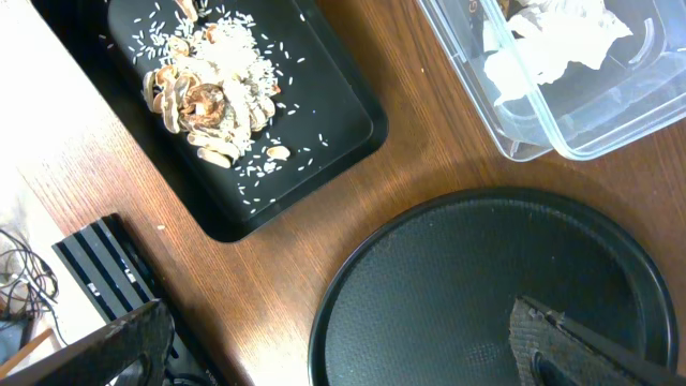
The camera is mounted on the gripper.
L/R of the round black tray near (487, 246) w.r.t. gripper: right
axial distance tip to the round black tray near (487, 246): 8.5 inches
